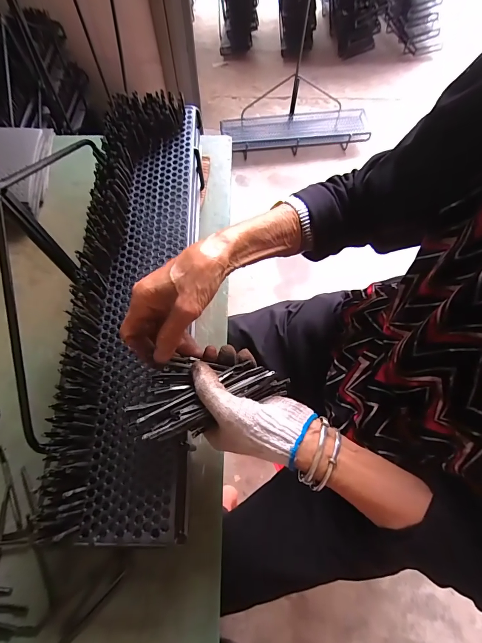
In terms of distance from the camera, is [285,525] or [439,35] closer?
[285,525]

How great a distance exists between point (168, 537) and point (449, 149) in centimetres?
40.9

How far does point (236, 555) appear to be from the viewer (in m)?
0.426

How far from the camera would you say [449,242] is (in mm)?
279

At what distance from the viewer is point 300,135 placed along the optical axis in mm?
1373

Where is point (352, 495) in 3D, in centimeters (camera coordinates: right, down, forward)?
(9.7, 15.1, 28.4)

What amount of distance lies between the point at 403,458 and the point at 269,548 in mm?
224

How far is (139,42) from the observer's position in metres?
1.164

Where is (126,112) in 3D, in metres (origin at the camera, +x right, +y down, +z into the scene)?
(-0.166, -0.302, 0.475)

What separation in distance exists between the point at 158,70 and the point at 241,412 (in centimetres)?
145.0

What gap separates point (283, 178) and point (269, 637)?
1.505 meters

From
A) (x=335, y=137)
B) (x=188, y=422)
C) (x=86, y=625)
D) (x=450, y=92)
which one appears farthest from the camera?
(x=335, y=137)

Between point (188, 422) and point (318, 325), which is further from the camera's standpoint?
point (318, 325)

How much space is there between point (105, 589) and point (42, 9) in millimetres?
1484

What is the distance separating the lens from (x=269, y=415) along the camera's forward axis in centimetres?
29.3

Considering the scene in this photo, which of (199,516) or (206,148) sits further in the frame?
(206,148)

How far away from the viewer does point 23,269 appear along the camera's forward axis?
0.510 metres

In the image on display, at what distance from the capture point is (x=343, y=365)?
42.9cm

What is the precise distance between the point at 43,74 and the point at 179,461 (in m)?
1.073

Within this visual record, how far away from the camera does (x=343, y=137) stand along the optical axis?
1398mm

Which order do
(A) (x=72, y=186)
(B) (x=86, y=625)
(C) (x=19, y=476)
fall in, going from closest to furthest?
(B) (x=86, y=625), (C) (x=19, y=476), (A) (x=72, y=186)

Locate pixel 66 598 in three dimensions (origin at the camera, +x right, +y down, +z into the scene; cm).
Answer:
(-20.1, 31.9, 36.8)

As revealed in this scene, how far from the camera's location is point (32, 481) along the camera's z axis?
40.6cm
